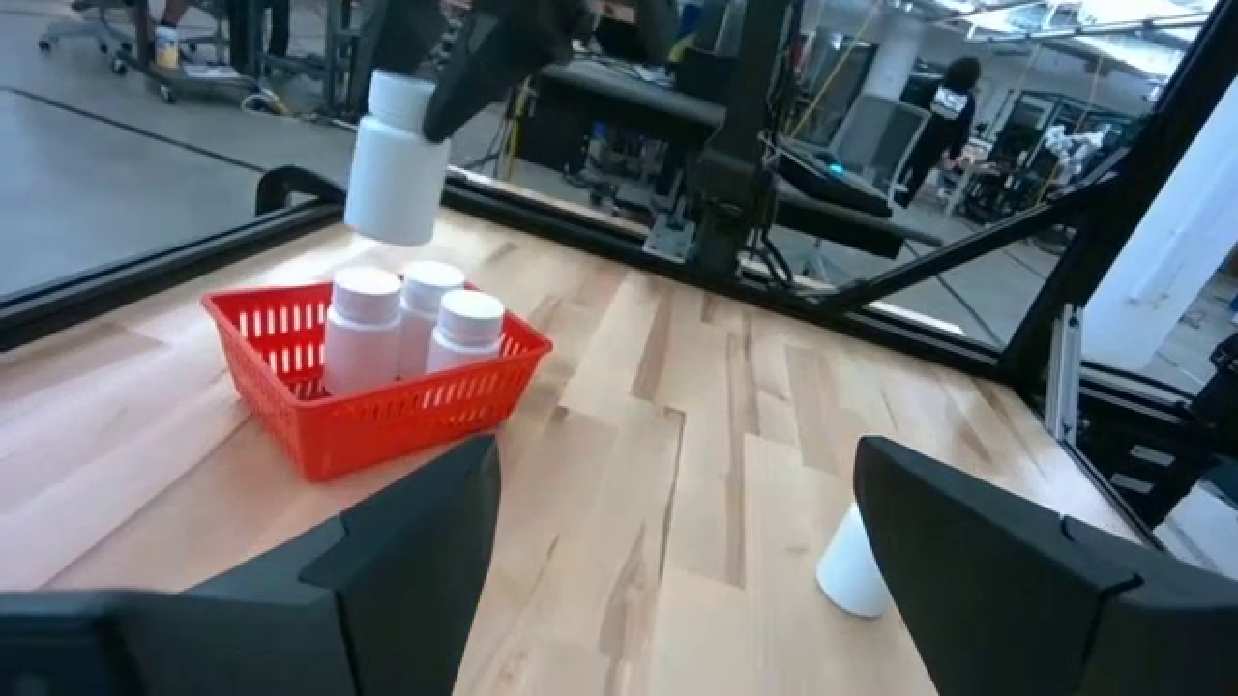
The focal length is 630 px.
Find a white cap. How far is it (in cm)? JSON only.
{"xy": [368, 287], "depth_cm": 33.7}
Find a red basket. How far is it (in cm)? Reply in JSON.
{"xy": [341, 434], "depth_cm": 29.3}
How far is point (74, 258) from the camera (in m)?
1.959
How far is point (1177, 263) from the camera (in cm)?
322.0
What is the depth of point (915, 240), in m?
1.074
